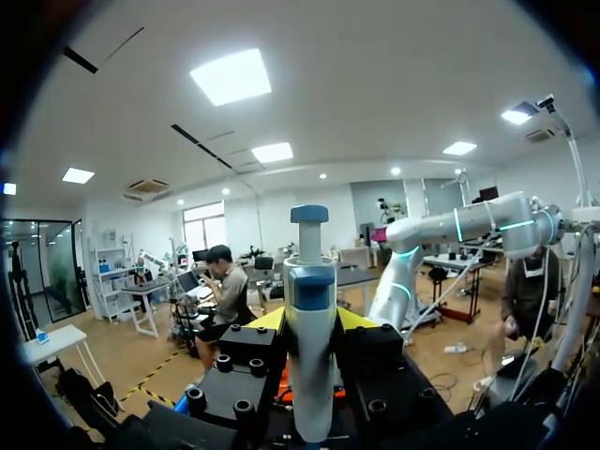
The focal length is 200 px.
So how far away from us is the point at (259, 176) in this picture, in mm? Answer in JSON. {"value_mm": 3962}
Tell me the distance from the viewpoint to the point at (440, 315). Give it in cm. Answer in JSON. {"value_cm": 191.5}
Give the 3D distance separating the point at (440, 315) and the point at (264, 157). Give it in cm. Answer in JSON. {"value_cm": 347.7}
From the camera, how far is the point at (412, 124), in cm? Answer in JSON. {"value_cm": 230.8}
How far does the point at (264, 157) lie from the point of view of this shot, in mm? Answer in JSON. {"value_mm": 3083}
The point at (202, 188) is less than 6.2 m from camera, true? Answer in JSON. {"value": true}
